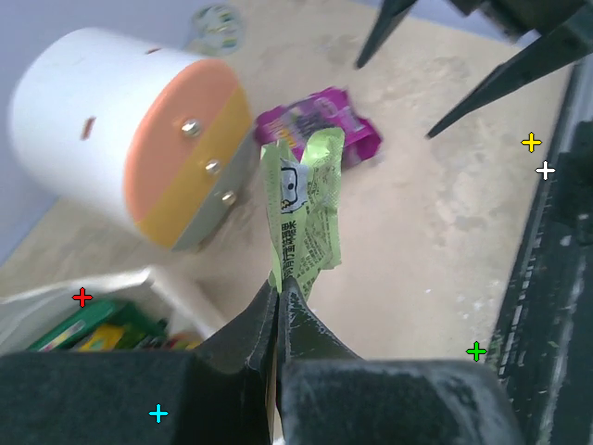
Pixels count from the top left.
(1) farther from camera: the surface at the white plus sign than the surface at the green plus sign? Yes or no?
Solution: Yes
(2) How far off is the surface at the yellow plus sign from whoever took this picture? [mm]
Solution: About 599 mm
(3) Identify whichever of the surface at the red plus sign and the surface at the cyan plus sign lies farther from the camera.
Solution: The surface at the red plus sign
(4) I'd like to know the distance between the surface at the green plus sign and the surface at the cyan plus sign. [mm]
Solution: About 530 mm
